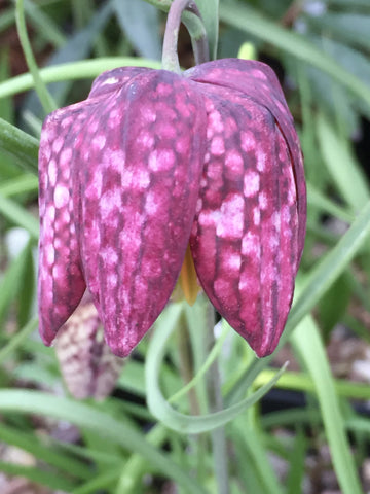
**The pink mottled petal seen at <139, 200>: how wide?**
0.015 m

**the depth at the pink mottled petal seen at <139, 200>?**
0.128 m

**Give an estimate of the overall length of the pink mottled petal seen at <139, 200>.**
0.038 m

